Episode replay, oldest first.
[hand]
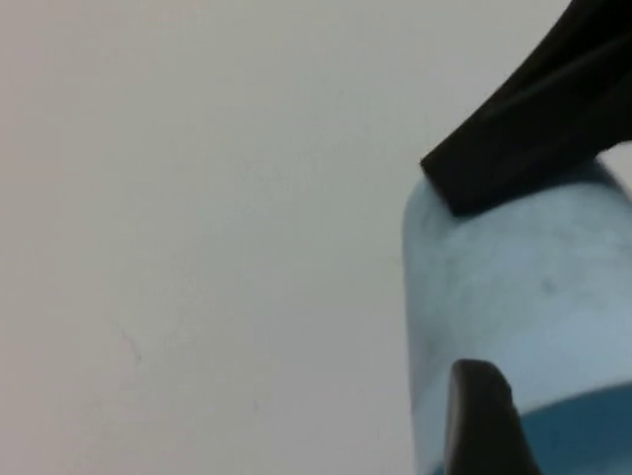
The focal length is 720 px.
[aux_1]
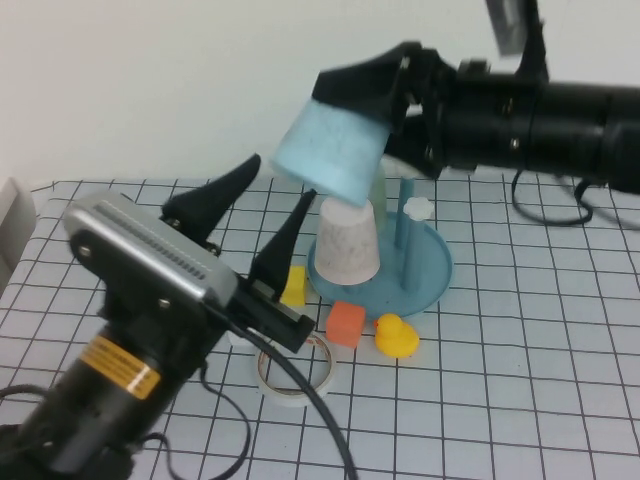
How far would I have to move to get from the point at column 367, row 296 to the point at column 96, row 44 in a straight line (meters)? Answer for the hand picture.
Straight line: 0.208 m.

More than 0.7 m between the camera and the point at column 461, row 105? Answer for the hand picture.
No.

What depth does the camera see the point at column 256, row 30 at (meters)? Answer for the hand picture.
About 0.404 m.

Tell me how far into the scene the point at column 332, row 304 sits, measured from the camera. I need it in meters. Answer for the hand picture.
Depth: 0.439 m.

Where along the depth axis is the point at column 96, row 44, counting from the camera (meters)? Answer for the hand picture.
That's 0.378 m.

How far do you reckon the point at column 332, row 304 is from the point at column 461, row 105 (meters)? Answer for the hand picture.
I get 0.142 m.

